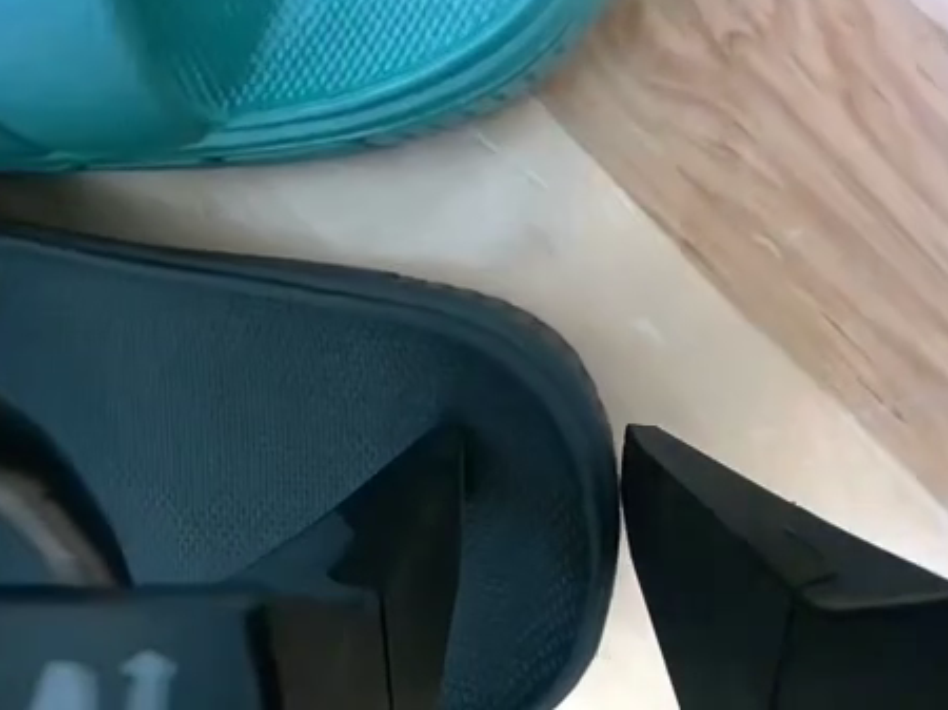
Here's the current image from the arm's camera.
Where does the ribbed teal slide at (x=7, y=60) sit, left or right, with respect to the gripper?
left
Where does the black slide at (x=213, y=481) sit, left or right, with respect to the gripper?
left
